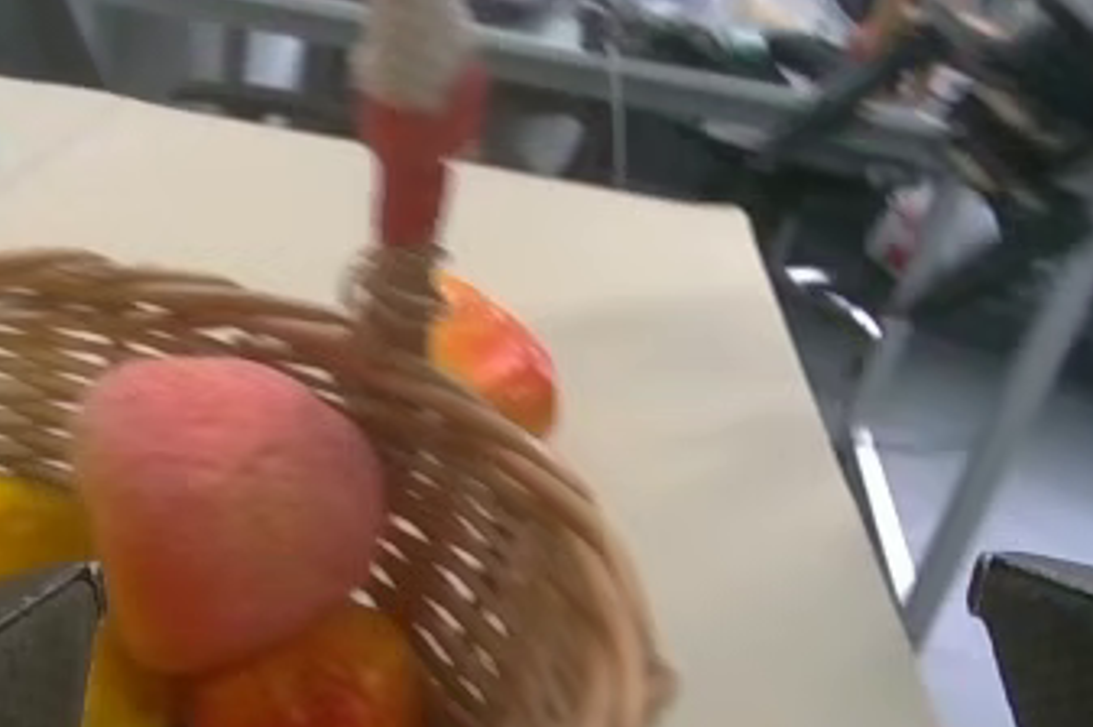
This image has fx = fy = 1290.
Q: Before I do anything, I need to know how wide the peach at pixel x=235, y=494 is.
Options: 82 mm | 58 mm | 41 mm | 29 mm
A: 58 mm
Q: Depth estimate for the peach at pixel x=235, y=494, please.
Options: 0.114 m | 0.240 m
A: 0.240 m
